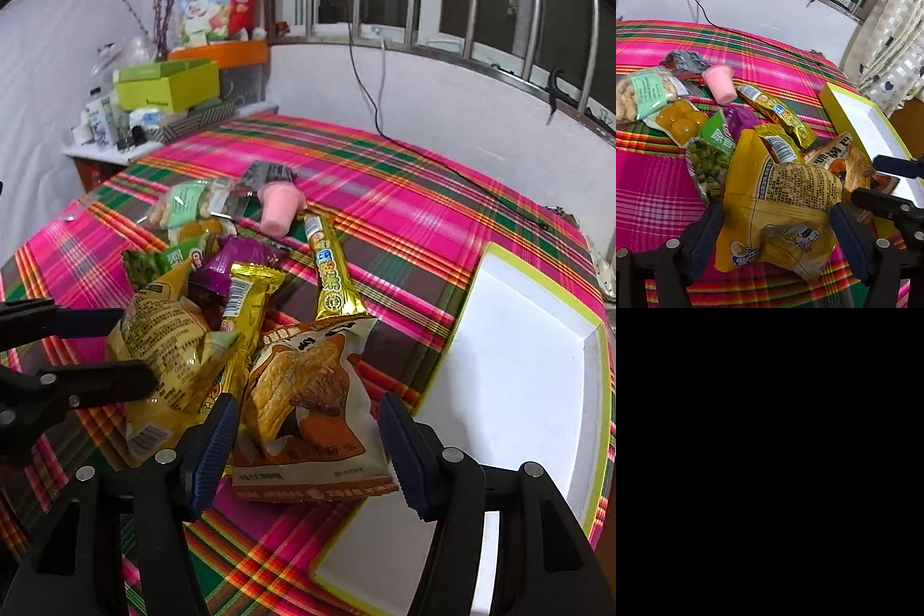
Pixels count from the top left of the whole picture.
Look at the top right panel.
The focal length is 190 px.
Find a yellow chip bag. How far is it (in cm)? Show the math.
Position in the image: (777, 205)
Edge pixels: (723, 197), (828, 212)
Size in pixels = √((828 - 723)² + (212 - 197)²) = 106 px
True size ≈ 6.5 cm
Depth = focal length · true size / size in pixels = 190 · 6.5 / 106 = 11.7 cm
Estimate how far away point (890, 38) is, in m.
0.600
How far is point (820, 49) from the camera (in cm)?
72.7
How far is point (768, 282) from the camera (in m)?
0.123
